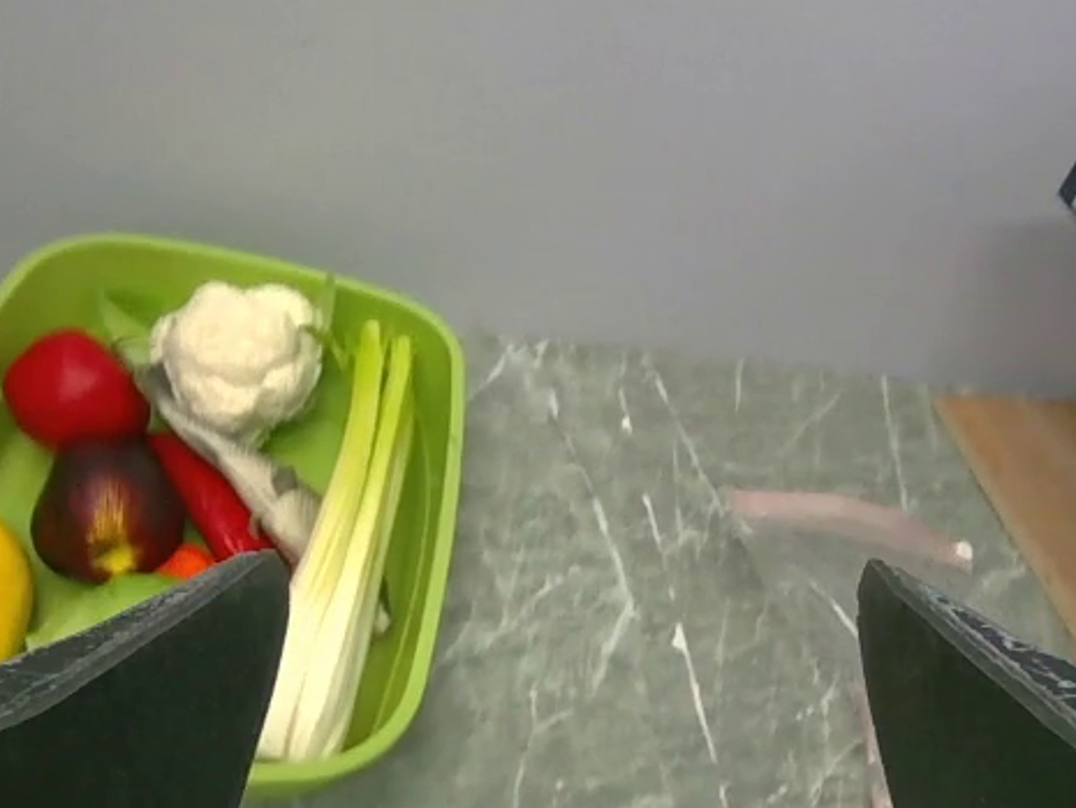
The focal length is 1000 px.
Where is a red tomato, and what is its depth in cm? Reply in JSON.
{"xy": [70, 392], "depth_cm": 55.6}
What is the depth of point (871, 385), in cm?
91.9
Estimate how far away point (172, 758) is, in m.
0.111
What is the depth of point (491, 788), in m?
0.556
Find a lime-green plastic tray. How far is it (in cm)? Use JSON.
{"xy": [91, 283], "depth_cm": 63.1}
